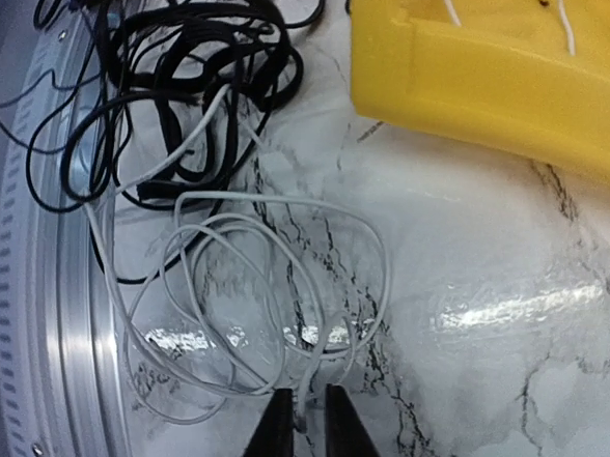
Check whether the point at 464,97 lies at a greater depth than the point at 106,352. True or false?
false
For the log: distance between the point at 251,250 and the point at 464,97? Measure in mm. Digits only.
83
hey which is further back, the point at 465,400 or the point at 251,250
point at 251,250
